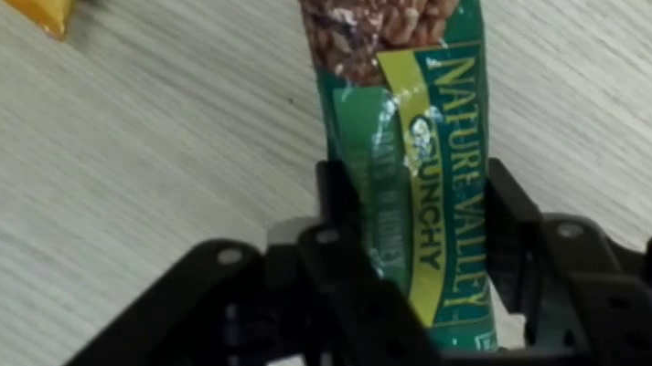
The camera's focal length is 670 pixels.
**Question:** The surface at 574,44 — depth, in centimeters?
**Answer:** Depth: 21.9 centimeters.

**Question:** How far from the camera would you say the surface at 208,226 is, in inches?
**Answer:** It's 9.3 inches away.

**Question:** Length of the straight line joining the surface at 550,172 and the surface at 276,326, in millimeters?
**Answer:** Close to 141 millimeters.

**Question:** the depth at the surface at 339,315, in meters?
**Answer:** Maybe 0.099 meters.

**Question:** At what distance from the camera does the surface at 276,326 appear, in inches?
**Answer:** That's 4.8 inches.

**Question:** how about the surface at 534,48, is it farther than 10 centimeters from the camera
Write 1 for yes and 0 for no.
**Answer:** 1

